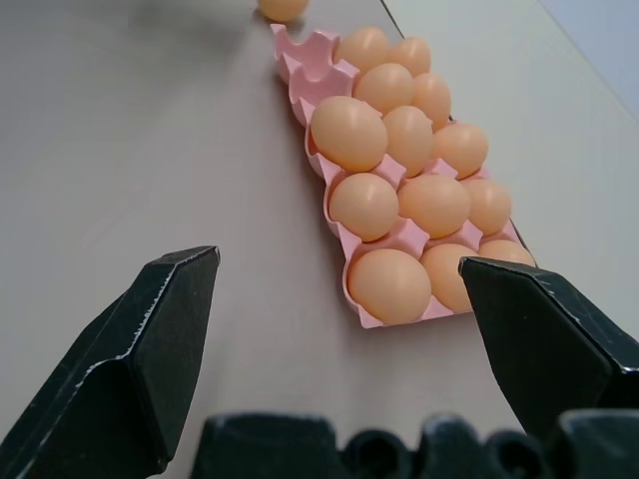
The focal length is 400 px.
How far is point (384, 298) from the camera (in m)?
0.196
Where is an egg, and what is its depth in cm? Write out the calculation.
Pixel: (389, 281)
Opposite edges: (355, 261), (426, 308)
Apparent span = sqrt((426 - 355)^2 + (308 - 261)^2) = 85 px
Physical span ≈ 4.3 cm
Depth = focal length * physical span / apparent span = 400 * 4.3 / 85 = 20.2 cm
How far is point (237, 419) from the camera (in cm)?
5.1
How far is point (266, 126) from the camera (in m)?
0.267
